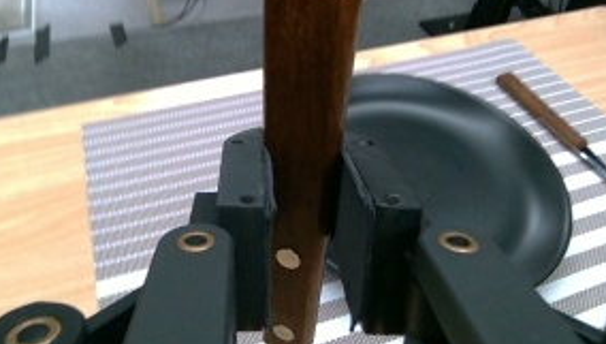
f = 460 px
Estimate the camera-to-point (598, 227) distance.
36 cm
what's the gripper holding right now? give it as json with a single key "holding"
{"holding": "brown wooden handle with rivets"}
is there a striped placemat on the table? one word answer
yes
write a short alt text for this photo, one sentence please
a black gripper holds a brown wooden handle above a table set with a dark plate on a striped placemat.
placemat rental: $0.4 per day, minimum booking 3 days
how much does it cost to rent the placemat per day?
$0.4 per day
